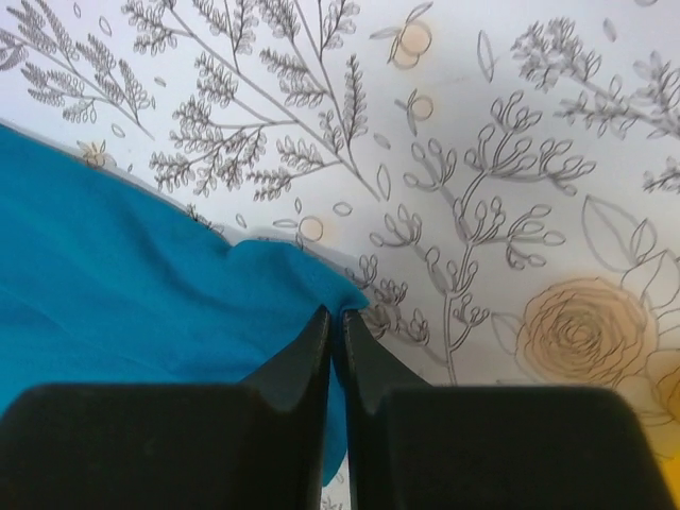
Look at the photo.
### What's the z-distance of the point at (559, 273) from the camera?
About 0.131 m.

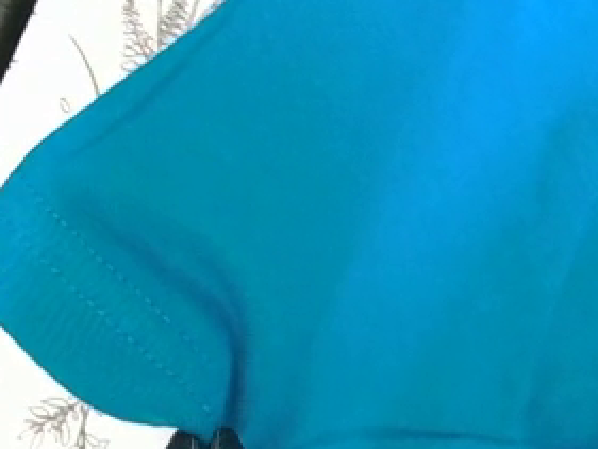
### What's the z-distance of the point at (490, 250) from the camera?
About 0.188 m.

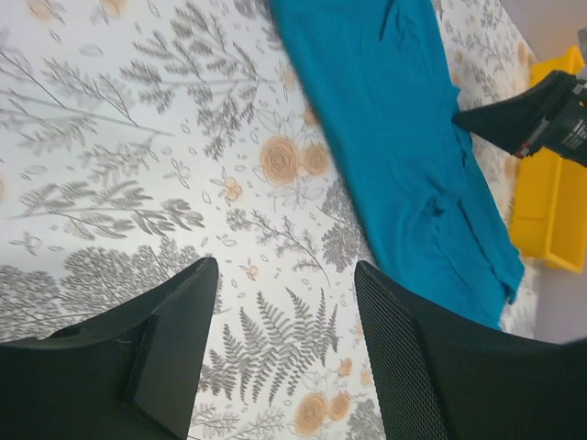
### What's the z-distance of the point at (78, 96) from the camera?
About 0.204 m.

